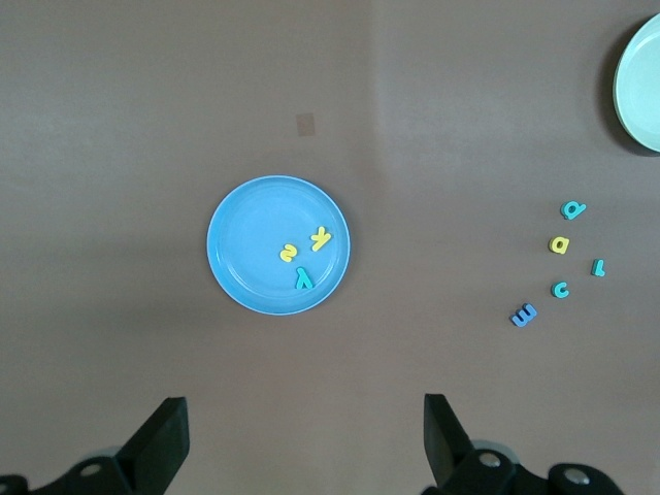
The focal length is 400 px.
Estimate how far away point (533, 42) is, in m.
0.55
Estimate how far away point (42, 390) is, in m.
0.60
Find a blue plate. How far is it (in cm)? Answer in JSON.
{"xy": [273, 211], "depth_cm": 56.7}
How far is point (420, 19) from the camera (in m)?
0.54
